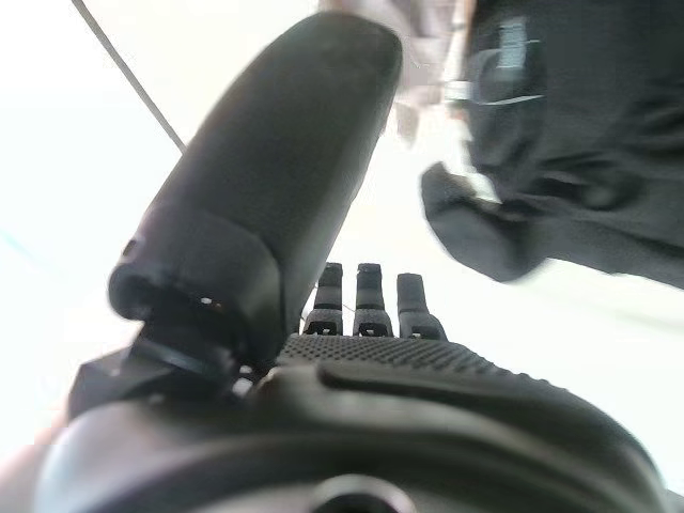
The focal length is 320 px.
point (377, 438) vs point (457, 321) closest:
Point (377, 438)
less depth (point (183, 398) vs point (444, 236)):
Point (183, 398)
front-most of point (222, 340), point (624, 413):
Point (222, 340)
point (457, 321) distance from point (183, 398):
608 millimetres
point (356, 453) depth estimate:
49 millimetres
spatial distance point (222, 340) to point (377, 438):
29 millimetres
